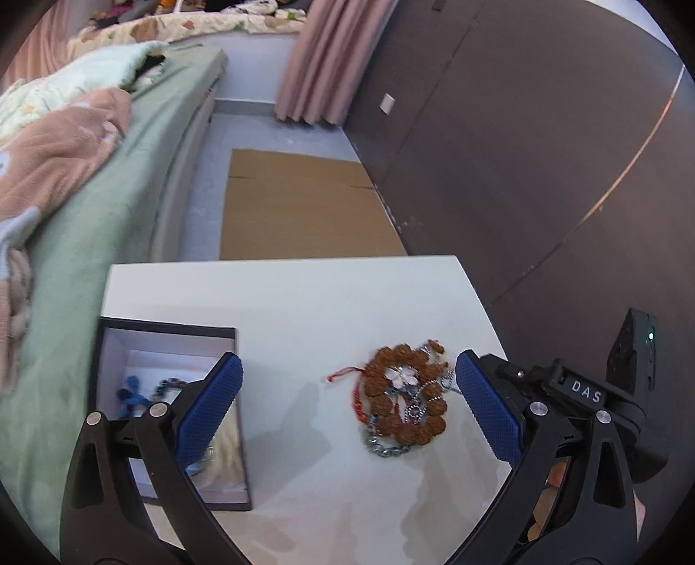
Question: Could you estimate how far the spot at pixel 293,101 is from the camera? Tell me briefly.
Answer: The estimated depth of the spot at pixel 293,101 from the camera is 1238mm.

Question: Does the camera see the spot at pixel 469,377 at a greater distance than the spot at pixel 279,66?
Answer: Nope

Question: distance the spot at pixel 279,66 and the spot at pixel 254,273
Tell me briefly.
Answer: From the spot at pixel 279,66 to the spot at pixel 254,273 it is 1530mm.

